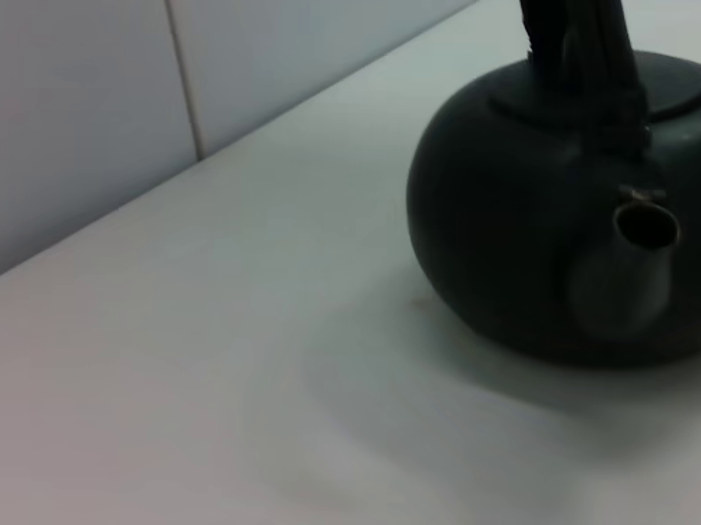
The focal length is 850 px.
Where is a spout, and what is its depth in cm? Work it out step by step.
Pixel: (620, 277)
Endpoints: (590, 243), (666, 302)
Apparent size = sqrt((666 - 590)^2 + (302 - 243)^2) = 96 px
Actual size ≈ 2.5 cm
Depth = focal length * actual size / apparent size = 850 * 2.5 / 96 = 22.1 cm
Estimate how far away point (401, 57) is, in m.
0.640
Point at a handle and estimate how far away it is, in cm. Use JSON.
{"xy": [574, 21], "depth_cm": 24.4}
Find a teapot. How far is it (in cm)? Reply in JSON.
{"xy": [605, 193], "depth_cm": 24.6}
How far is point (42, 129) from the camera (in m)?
0.403
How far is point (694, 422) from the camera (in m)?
0.263
